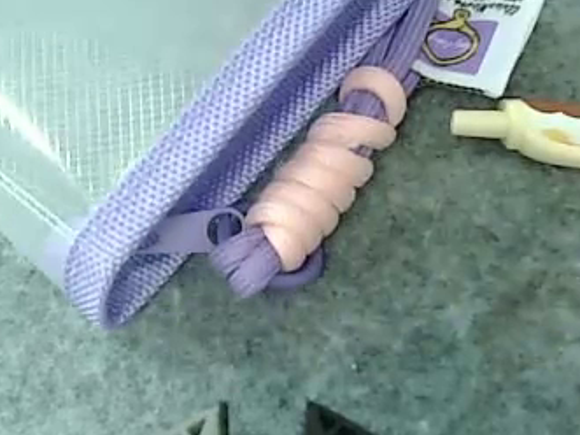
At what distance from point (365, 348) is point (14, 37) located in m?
0.109

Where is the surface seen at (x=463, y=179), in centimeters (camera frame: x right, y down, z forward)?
(3.7, -0.8, 17.2)

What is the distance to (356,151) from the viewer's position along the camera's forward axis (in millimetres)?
163

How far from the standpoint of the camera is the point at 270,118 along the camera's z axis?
16.0 centimetres

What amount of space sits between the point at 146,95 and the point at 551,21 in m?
0.094

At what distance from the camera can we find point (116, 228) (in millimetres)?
141

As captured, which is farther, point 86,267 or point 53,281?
point 53,281

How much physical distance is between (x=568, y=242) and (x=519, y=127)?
0.026 metres

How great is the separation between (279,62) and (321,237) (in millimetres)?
35

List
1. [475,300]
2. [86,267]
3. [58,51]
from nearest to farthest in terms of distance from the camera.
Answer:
[86,267]
[475,300]
[58,51]

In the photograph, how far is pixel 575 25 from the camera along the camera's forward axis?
0.186m

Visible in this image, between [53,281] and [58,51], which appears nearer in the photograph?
[53,281]

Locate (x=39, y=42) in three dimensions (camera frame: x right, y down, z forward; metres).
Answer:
(-0.058, -0.040, 0.190)

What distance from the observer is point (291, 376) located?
0.157m

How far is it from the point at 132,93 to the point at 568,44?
9.9 centimetres

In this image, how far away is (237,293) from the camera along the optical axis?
0.539 ft

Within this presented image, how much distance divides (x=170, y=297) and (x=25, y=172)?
0.145 ft

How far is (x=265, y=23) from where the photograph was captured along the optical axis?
154mm

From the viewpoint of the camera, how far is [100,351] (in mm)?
161

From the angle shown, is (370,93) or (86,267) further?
(370,93)

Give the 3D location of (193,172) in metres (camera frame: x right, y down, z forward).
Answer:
(-0.017, -0.008, 0.143)

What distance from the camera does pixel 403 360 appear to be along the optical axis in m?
0.157

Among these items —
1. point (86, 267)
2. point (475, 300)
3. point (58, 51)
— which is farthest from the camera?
point (58, 51)
